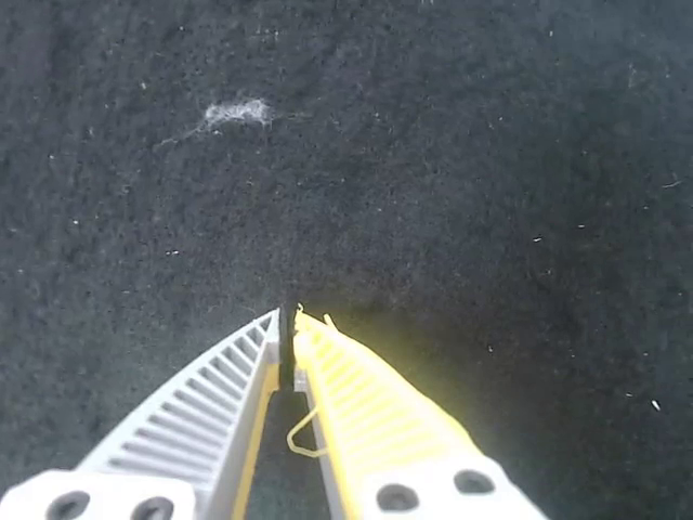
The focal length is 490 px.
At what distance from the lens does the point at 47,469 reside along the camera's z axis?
13.4 centimetres

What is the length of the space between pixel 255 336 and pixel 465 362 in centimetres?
6.1

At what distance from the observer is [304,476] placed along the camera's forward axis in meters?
0.133

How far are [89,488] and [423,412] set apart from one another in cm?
5.5

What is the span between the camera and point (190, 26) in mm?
144

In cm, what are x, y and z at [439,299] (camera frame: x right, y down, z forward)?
(3.0, 1.3, 14.1)

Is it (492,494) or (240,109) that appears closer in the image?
(492,494)

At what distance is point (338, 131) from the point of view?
143 millimetres

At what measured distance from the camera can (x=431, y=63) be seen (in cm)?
14.6

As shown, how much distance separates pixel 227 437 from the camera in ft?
0.286

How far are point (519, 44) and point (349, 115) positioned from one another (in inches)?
2.18

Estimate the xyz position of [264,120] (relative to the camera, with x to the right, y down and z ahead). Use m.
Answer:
(-0.020, -0.038, 0.142)

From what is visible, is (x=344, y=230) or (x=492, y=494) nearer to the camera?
(x=492, y=494)

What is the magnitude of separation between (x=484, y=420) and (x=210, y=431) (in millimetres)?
83

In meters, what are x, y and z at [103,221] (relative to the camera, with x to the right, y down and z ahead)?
(-0.065, -0.009, 0.139)

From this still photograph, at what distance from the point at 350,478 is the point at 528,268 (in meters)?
0.088

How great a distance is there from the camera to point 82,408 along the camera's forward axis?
135 mm

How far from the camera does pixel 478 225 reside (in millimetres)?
142

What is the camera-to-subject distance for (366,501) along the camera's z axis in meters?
0.072

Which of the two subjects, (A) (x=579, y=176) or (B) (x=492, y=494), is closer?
(B) (x=492, y=494)

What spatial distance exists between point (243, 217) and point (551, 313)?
92 mm
